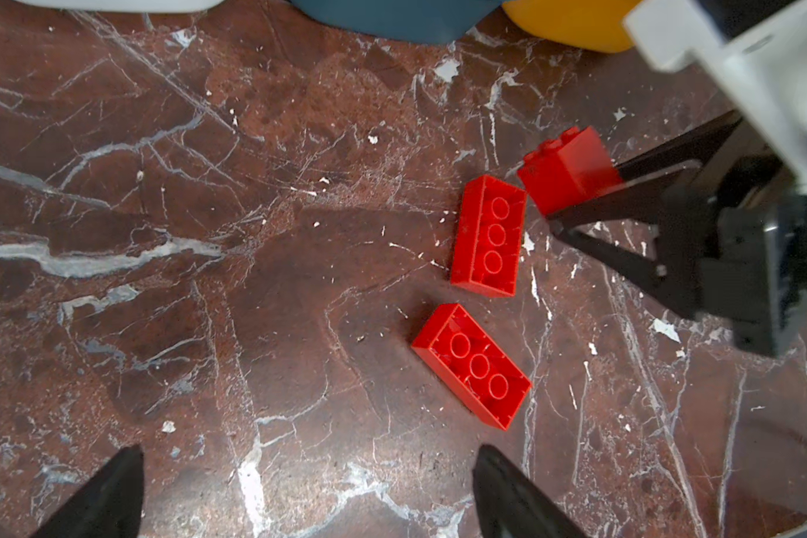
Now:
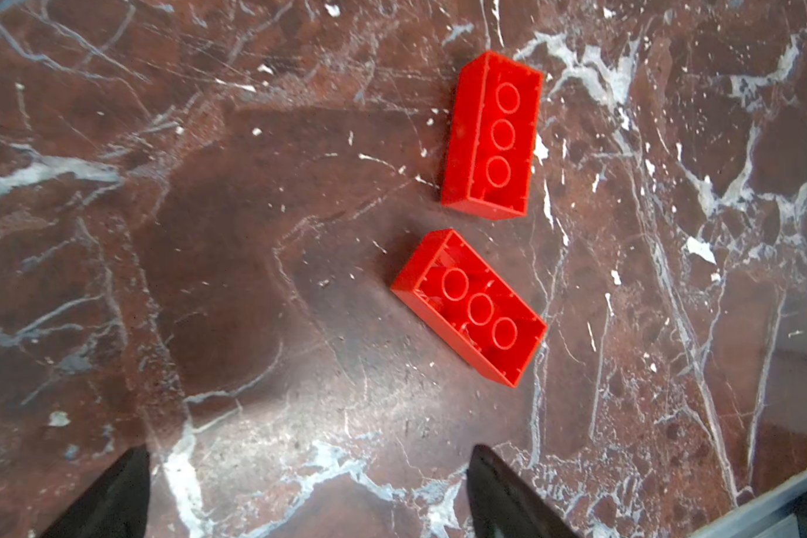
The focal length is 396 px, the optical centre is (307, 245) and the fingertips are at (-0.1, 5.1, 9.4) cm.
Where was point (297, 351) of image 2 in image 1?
[338, 390]
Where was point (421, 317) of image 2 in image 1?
[433, 370]
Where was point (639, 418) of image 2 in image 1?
[616, 471]
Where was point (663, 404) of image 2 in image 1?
[637, 460]
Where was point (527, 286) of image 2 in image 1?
[518, 351]
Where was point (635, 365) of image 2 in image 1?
[612, 424]
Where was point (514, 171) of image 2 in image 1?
[505, 262]
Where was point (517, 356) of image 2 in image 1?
[508, 406]
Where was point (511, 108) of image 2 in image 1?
[502, 215]
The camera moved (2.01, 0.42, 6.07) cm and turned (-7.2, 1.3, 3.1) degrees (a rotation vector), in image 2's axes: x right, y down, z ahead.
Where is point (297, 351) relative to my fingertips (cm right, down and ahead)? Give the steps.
Match in image 1: (338, 390)
Lens distortion: small
With the camera's turn undone = (338, 390) rotated by (7.2, -1.3, -3.1) degrees = (334, 334)
Parallax in x = 334 − 297 = 37 px
Pixels from centre = 334 − 307 = 27 px
Depth = (focal length × move right − pixels from centre × move ahead) ÷ parallax = (396 × 2.01 − 27 × 6.07) ÷ 37 = (795.96 − 163.89) ÷ 37 = 632.07 ÷ 37 = 17.1 cm
Right of the camera ≈ -0.4 cm
Down from the camera ≈ 4.3 cm
From the fingertips = (right, down, depth) − fingertips = (-0.4, 4.3, 17.1) − (-0.1, 5.1, 9.4) = (-0.3, -0.8, 7.7) cm
Would closing now pinch that exact spot? no
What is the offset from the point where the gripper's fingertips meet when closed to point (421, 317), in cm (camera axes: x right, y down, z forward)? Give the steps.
Match in image 1: (433, 370)
Lens distortion: small
With the camera's turn undone = (433, 370) rotated by (7.2, -1.3, -3.1) degrees = (425, 310)
Parallax in y = 310 − 317 = -7 px, too small to triangulate
Depth ≈ 17.5 cm
Right of the camera ≈ 5.1 cm
Down from the camera ≈ 3.0 cm
From the fingertips = (right, down, depth) − fingertips = (5.1, 3.0, 17.5) − (-0.1, 5.1, 9.4) = (5.2, -2.1, 8.1) cm
Would closing now pinch that exact spot? no
